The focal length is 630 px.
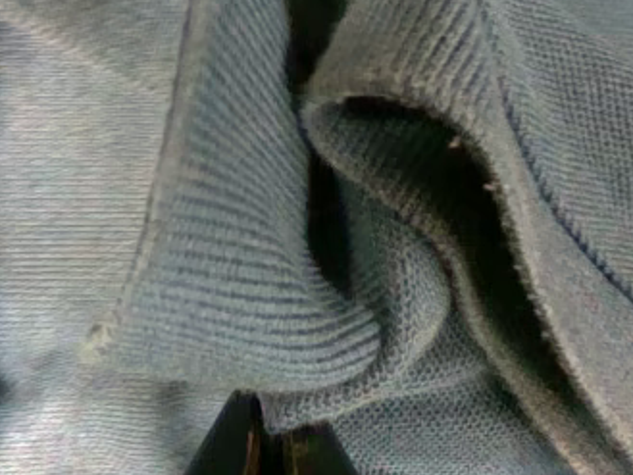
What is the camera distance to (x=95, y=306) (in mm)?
103

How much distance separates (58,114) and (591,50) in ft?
0.307

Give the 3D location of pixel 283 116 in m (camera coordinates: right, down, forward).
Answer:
(-0.005, -0.019, 0.098)

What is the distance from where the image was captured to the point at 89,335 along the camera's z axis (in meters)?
0.102

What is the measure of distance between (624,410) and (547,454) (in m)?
0.018

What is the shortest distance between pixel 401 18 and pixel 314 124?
0.021 meters

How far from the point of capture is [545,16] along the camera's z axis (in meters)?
0.111

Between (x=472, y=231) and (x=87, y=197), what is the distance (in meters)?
0.064

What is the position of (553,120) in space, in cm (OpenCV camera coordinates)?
(4.2, -2.1, 11.3)

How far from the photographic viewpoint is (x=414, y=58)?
0.087 meters

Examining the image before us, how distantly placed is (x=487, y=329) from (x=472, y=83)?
1.82 inches

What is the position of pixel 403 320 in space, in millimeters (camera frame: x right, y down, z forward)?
(14, 13, 104)

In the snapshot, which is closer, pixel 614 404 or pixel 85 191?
pixel 85 191

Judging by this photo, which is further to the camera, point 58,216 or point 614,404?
point 614,404

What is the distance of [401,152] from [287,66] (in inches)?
0.91

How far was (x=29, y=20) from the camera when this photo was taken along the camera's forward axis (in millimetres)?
87

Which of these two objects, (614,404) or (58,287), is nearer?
(58,287)

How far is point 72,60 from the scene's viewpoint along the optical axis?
0.091 metres

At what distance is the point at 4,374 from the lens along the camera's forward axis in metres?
0.102

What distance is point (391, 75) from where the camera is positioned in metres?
0.087

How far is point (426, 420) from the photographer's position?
0.400 feet
